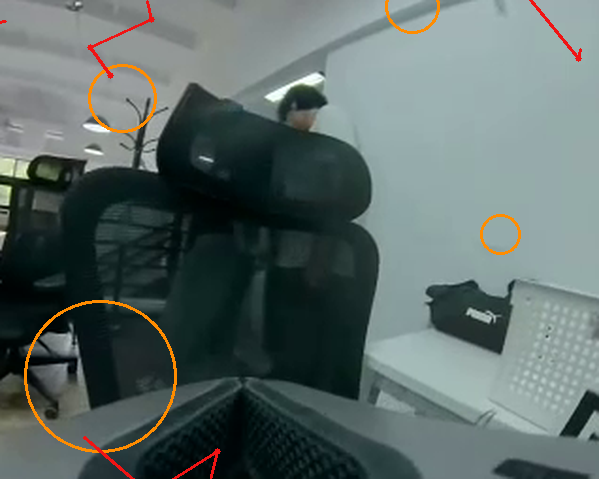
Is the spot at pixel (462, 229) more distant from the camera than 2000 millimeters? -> no
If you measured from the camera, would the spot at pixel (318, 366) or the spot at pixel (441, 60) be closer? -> the spot at pixel (318, 366)
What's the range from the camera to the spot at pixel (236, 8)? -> 2701 millimeters
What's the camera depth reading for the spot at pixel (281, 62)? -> 1901 millimeters
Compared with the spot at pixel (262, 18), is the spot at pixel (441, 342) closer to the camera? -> yes
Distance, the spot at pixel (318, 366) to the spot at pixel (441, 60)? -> 1307 millimeters
